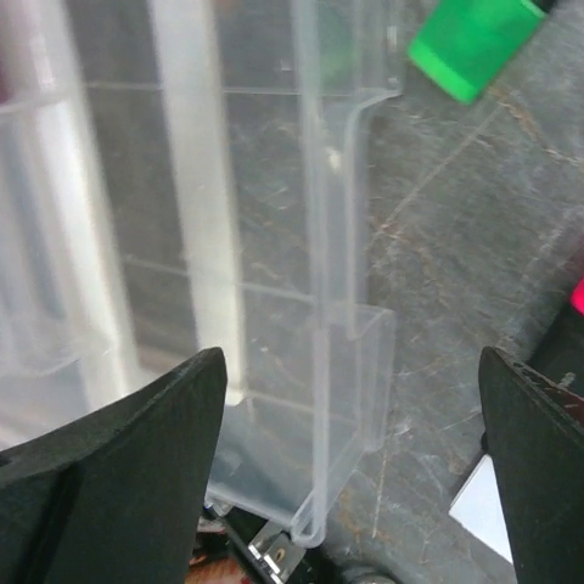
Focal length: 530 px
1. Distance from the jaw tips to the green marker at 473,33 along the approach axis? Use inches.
2.9
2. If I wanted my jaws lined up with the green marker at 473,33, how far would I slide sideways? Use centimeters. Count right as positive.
3.6
